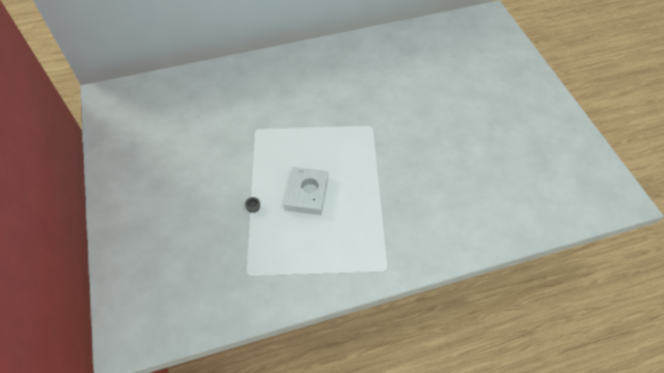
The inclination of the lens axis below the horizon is 56°.
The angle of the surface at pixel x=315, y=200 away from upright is 90°.
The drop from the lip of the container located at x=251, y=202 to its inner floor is 1.2cm.
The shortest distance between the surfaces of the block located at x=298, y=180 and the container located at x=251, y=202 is 5.0cm.
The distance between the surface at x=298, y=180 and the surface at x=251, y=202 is 10.8cm.
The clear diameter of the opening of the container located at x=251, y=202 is 2.3cm.
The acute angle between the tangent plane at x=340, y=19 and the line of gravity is 0°.
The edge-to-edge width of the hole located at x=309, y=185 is 3.7cm.
